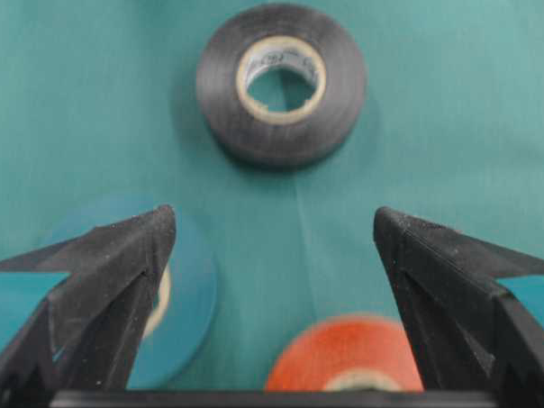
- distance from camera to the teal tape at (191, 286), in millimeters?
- 210 mm from the camera.
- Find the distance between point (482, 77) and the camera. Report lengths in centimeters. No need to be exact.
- It's about 25 cm away.
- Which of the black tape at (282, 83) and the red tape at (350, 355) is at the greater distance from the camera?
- the black tape
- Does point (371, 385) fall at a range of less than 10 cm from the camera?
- No
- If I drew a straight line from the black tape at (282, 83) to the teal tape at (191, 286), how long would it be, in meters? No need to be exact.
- Just about 0.10 m.
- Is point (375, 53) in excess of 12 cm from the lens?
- Yes
